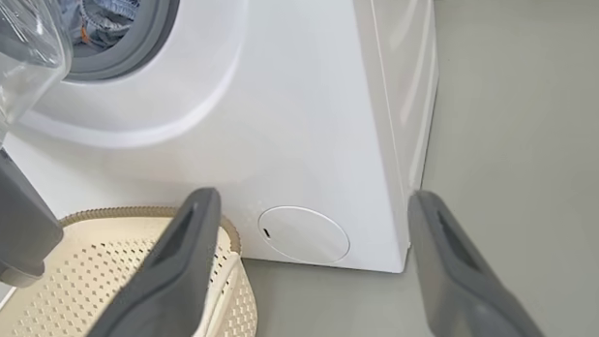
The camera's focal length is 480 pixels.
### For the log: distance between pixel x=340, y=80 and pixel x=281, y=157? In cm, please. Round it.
11

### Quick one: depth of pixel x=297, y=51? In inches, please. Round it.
13

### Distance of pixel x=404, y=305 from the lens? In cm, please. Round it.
49

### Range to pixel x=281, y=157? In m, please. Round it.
0.43

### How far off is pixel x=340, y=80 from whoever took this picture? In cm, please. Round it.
35

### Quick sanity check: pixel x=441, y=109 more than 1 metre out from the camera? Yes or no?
no

